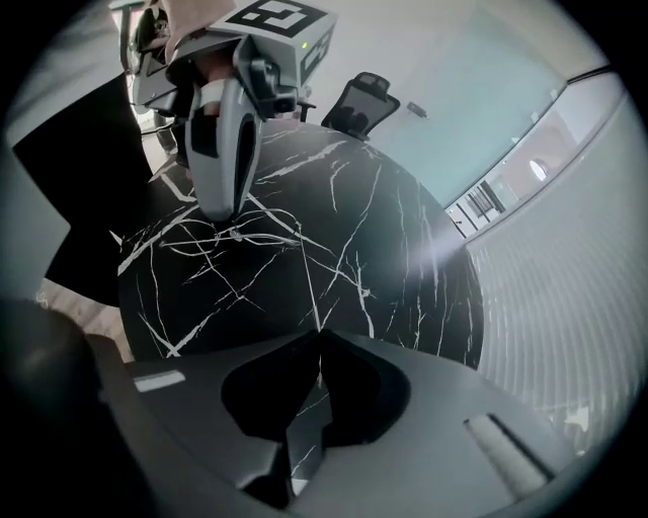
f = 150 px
- How far is the point at (x=369, y=199) from where the picture was taken?
- Roughly 28.6 cm from the viewpoint.
- What's the depth to the point at (x=396, y=270)?
- Looks like 21.7 cm.
- Tell me the distance from the viewpoint to the point at (x=276, y=303).
- 14.1 cm.
- Which one is more distant from the lens: the point at (x=259, y=233) or the point at (x=208, y=277)?
- The point at (x=259, y=233) is the farther one.
- Can you see whether the point at (x=442, y=222) or the point at (x=219, y=202) is farther from the camera?
- That's the point at (x=442, y=222).
